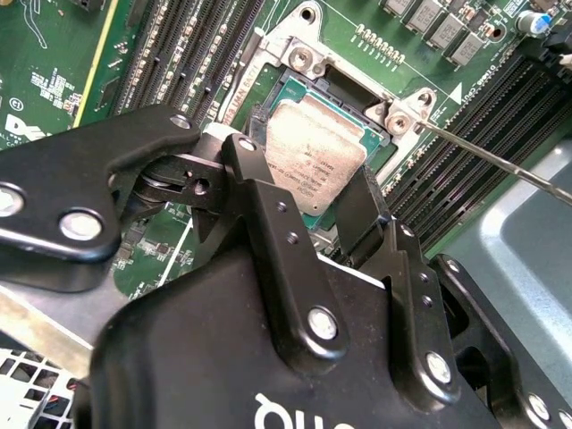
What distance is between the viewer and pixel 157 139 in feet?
0.307

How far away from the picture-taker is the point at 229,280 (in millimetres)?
73

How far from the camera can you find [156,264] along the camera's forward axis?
19.0cm

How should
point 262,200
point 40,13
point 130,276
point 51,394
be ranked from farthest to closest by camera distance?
point 51,394 → point 130,276 → point 40,13 → point 262,200

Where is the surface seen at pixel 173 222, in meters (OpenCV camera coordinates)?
(-0.054, 0.004, 0.175)

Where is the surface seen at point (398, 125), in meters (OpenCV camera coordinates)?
(0.046, -0.036, 0.144)

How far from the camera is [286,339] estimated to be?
0.064 m

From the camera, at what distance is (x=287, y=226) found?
0.086 m

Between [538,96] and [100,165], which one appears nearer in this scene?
[100,165]

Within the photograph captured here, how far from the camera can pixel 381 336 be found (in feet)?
0.268

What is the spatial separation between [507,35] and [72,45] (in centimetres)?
16.2

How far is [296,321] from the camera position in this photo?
64 mm

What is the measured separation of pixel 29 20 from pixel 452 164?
6.96 inches

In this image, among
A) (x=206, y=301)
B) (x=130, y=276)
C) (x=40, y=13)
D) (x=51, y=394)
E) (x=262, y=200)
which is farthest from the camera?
(x=51, y=394)

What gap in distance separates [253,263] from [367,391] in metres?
0.035

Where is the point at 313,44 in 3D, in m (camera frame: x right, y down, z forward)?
(0.011, -0.062, 0.129)

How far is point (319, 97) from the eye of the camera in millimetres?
136

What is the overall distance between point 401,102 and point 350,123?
0.87 inches

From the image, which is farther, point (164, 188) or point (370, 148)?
point (370, 148)

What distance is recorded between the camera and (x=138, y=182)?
10.2 centimetres

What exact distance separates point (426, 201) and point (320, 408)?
130mm

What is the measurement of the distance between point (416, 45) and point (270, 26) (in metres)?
0.055

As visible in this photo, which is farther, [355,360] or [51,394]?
[51,394]
